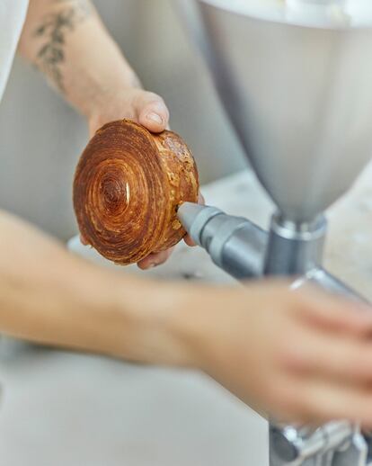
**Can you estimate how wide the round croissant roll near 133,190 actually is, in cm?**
It measures about 10 cm.

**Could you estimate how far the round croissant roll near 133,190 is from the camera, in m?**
Close to 0.95 m.

